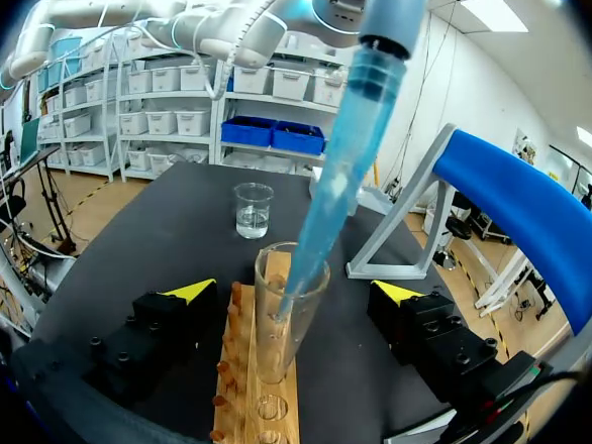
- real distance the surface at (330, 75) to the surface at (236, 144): 3.1 ft
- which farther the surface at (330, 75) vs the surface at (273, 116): the surface at (273, 116)
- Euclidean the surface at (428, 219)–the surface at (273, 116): 6.5 ft
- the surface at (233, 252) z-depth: 1.1 ft
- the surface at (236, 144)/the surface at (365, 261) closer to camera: the surface at (365, 261)
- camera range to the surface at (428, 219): 6.5 ft
